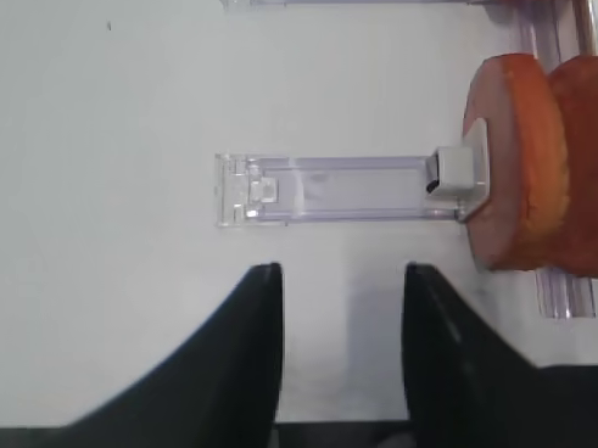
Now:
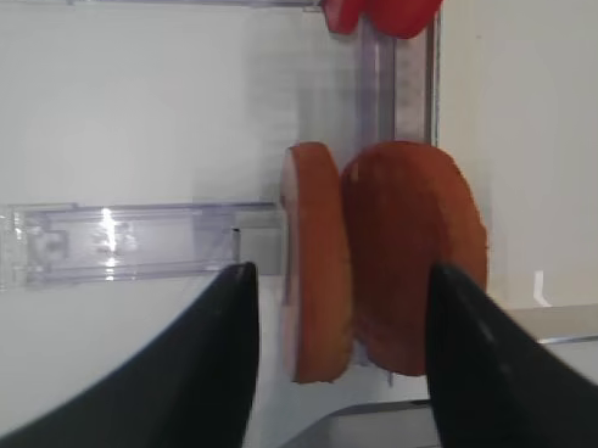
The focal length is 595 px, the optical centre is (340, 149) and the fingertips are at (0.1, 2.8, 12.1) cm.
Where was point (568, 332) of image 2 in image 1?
out of view
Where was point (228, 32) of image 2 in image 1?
[404, 22]
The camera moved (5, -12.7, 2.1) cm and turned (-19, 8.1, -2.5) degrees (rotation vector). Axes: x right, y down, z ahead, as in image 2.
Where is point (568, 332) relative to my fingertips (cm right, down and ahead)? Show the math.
In image 1: out of view, so can't triangulate
Depth by eye ≈ 31.2 cm
Right of the camera ≈ 11.8 cm
Down from the camera ≈ 9.6 cm
From the fingertips = (right, down, depth) - fingertips = (11.8, 9.6, 31.2) - (0.1, 2.8, 12.1) = (11.7, 6.8, 19.1) cm
Between the fingers? no
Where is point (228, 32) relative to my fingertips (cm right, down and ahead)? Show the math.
In image 1: (404, 22)
Lens distortion: small
Corrected for the turn = (404, 22) rotated by (19, -8.1, 2.5) degrees = (333, -206)
Disparity in y = -206 - 32 = -238 px
Pixels from centre = -206 - 149 = -355 px
Depth = (focal length · move down - pixels from centre · move ahead) / disparity = (595 · (-12.7) - (-355) · 2.1) / (-238) = (-7556.5 - (-745.5)) / (-238) = -6811 / (-238) = 28.6 cm
Right of the camera = (x - centre x) · depth / focal length = (228 - 340) · 28.6 / 595 = -5.4 cm
Down from the camera = (y - centre y) · depth / focal length = (32 - 149) · 28.6 / 595 = -5.6 cm
From the fingertips = (right, down, depth) - fingertips = (-5.4, -5.6, 28.6) - (0.1, 2.8, 12.1) = (-5.5, -8.4, 16.5) cm
Between the fingers? no
